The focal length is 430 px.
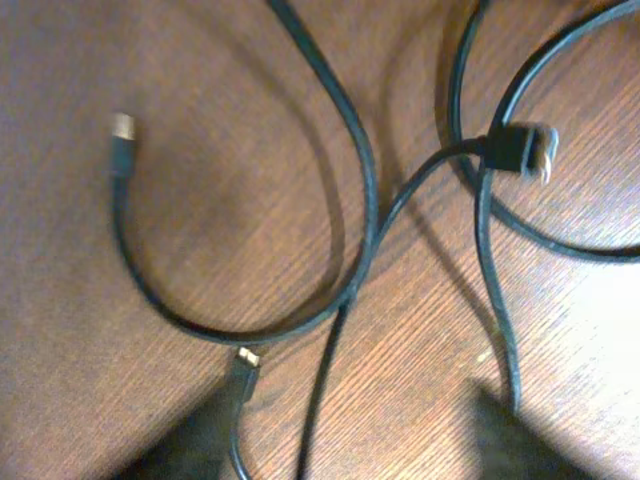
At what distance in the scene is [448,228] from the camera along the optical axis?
215mm

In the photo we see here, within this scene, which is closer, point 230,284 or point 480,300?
point 480,300

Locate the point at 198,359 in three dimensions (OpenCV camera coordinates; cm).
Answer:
(-6.8, 6.8, 25.2)

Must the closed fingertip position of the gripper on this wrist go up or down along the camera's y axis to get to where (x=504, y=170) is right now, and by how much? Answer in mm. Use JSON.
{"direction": "up", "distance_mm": 61}

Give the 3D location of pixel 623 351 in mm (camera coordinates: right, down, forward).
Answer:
(150, 55, 201)

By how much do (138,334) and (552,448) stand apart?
243mm

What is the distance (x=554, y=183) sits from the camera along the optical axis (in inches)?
7.91

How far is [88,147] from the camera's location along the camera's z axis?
25.5 centimetres

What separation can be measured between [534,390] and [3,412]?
31.6cm

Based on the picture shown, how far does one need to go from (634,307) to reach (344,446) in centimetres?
16.5

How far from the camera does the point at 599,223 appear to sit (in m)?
0.198

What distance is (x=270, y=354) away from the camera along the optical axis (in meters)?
0.242

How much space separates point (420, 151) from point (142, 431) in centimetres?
22.7

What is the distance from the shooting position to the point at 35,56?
0.845ft

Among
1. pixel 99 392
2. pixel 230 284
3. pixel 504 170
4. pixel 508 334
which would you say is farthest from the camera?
pixel 99 392

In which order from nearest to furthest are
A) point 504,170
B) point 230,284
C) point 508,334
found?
point 504,170 → point 508,334 → point 230,284

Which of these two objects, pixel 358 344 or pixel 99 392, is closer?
pixel 358 344

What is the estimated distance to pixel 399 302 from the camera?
0.733 ft

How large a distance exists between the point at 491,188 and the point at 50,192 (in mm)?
248

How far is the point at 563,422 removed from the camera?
0.689 ft

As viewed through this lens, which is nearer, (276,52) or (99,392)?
(276,52)

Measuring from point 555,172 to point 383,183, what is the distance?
0.275 feet

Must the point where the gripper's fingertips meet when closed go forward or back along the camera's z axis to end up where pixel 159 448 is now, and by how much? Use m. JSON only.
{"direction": "back", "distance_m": 0.028}

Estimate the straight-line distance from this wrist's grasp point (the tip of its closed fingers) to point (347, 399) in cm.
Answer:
14.9

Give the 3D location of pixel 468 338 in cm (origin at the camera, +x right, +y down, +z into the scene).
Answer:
(7.7, 5.0, 21.7)

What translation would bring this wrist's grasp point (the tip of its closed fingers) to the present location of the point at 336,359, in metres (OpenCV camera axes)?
(0.002, 0.030, 0.139)

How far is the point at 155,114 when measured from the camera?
0.244 m
